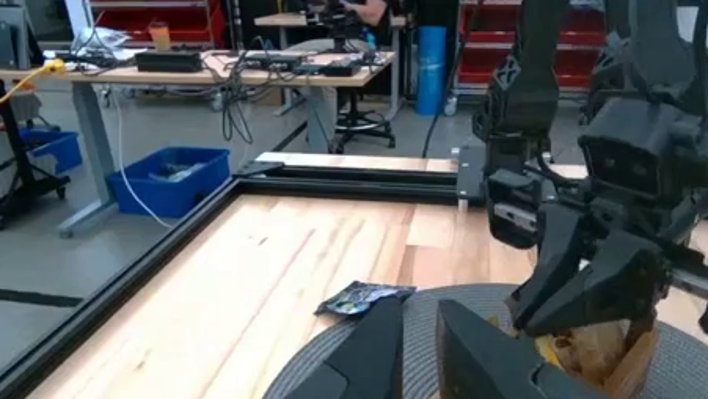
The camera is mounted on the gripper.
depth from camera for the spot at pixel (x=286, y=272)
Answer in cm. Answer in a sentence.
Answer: The distance from the camera to the spot at pixel (x=286, y=272) is 52.5 centimeters.
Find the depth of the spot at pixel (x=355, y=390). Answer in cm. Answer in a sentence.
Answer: The z-distance from the camera to the spot at pixel (x=355, y=390) is 6.5 centimeters.
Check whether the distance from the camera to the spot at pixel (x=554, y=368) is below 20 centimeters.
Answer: Yes.
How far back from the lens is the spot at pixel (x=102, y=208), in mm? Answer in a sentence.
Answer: The camera is separated from the spot at pixel (x=102, y=208) by 2681 millimeters.
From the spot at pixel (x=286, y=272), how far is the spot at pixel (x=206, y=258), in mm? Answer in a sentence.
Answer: A string stretched from the spot at pixel (x=286, y=272) to the spot at pixel (x=206, y=258) would measure 98 millimeters.
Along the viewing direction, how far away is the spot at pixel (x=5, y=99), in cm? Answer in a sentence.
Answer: The camera is separated from the spot at pixel (x=5, y=99) by 249.0 centimeters.
